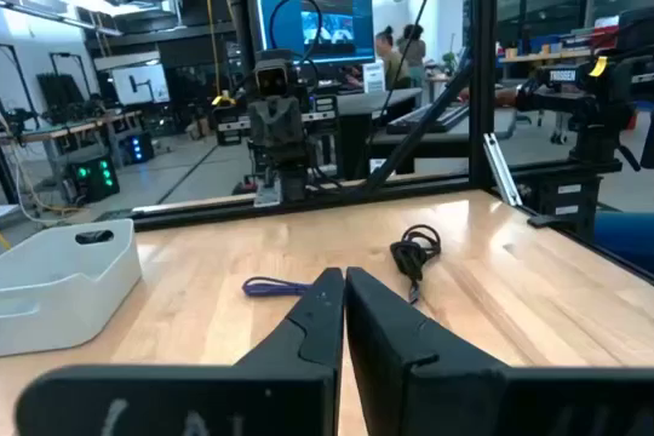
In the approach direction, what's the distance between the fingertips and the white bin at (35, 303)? 24.5 centimeters
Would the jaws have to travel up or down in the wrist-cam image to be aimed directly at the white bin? down
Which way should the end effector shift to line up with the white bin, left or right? left
